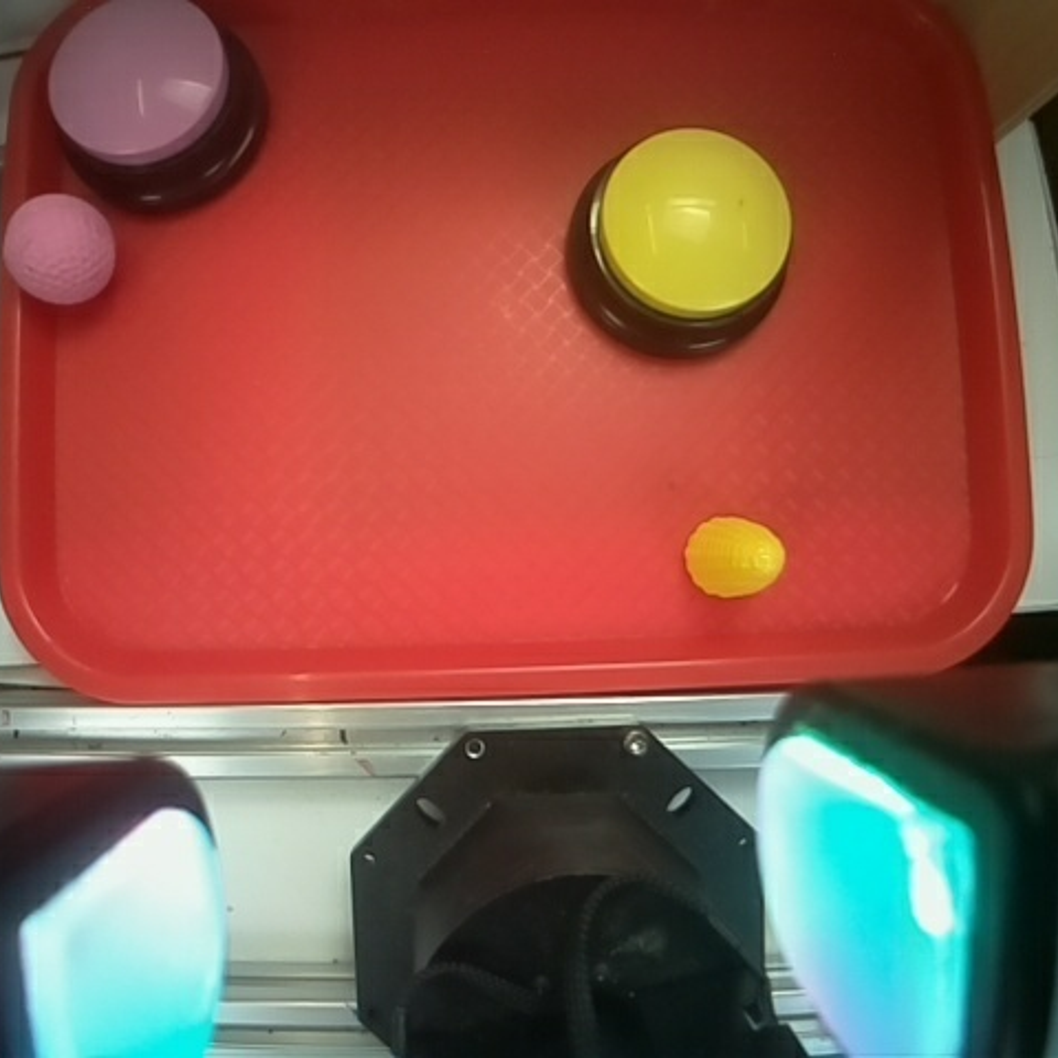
Q1. Gust hitting the ball on its outward-facing side: would it move left or right in the photo?
A1. right

Q2. Imagine wiping the image blank with a sideways stroke beginning at the left border. Does the ball vanish ahead of the centre point?
A2. yes

